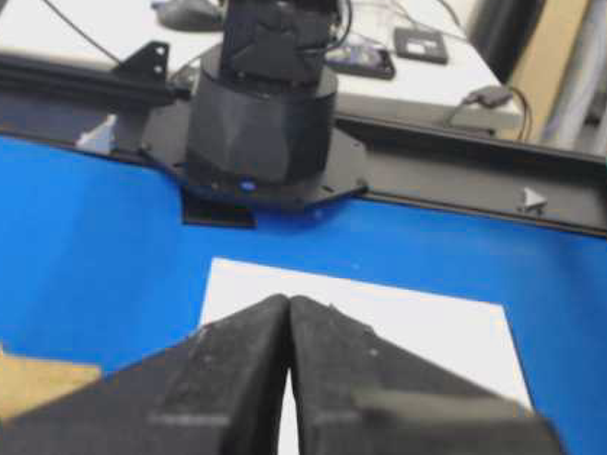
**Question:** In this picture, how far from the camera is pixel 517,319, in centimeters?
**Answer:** The depth is 68.3 cm.

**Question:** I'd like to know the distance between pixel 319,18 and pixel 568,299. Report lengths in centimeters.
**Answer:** Roughly 28.3 cm in a straight line.

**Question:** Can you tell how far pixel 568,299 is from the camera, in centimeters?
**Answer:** Maybe 71.8 cm.

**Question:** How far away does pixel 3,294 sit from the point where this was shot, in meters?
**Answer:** Roughly 0.603 m from the viewpoint.

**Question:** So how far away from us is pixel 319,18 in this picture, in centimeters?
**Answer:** Depth: 66.1 cm.

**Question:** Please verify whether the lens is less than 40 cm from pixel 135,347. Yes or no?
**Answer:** no

